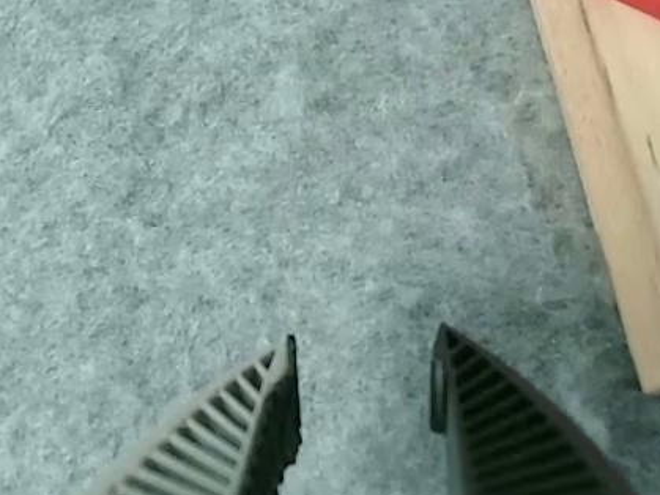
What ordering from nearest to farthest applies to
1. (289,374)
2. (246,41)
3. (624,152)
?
(289,374), (624,152), (246,41)

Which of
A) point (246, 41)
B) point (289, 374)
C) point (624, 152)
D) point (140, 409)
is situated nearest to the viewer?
point (289, 374)

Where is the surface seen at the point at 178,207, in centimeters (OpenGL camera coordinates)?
(-4.1, 1.1, -19.6)

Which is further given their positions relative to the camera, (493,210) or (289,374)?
(493,210)

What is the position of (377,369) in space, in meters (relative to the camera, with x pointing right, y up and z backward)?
(0.011, -0.028, -0.162)

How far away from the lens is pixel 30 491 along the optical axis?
0.605 feet

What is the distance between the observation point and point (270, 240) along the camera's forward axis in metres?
0.18

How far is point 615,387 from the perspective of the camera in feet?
0.47

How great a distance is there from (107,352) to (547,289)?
0.11 meters

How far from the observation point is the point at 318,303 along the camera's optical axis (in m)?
0.17

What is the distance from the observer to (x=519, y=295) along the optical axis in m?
0.16

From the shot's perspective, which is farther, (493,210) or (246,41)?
(246,41)

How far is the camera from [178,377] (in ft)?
0.59

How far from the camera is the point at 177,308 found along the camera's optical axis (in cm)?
18.6

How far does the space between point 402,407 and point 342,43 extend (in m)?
0.10

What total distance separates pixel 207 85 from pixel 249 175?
0.03 m

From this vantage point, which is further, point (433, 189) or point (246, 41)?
point (246, 41)

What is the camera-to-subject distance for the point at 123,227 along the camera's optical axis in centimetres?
20.0

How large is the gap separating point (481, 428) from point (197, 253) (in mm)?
108

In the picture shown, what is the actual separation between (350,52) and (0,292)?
119 millimetres

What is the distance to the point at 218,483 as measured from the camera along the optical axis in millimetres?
90

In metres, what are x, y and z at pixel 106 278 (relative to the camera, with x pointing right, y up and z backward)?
(-0.060, -0.008, -0.197)

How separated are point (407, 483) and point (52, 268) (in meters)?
0.12
